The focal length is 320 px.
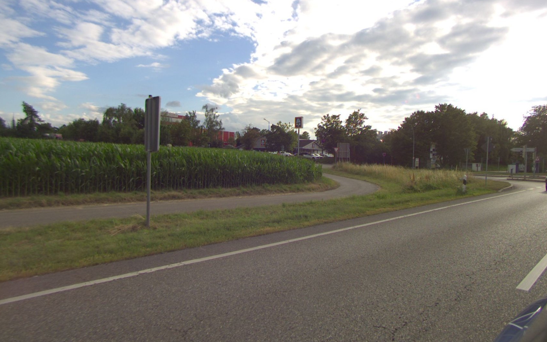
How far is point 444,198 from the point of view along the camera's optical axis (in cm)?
1441

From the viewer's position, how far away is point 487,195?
53.0ft

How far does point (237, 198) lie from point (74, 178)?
6.76 meters

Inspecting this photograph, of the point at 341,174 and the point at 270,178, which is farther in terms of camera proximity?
the point at 341,174

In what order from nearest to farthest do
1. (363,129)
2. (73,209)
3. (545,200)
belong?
(73,209) → (545,200) → (363,129)

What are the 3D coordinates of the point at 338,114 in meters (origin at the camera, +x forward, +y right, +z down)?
(73.61, 14.87, -12.53)

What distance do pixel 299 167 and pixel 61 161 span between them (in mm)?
13904

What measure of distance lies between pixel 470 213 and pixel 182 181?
39.9 ft

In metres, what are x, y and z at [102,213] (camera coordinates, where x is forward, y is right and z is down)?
(9.83, -5.35, 1.28)

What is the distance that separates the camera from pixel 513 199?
48.2 feet

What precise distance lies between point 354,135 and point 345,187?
56.3 meters

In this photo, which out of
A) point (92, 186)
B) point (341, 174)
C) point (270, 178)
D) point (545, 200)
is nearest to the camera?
point (92, 186)

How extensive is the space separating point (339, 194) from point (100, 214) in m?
12.9

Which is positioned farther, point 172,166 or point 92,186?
point 172,166

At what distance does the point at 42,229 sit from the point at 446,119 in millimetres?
68178

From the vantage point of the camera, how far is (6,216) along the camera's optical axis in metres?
8.76

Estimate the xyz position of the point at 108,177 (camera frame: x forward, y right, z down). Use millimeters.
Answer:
(12910, -6766, 244)

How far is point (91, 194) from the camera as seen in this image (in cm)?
1183

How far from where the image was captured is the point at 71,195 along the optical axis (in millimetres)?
11358

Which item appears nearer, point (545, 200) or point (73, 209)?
point (73, 209)

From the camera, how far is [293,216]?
9131mm

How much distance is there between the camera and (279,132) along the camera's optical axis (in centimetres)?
6949

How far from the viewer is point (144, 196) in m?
12.7
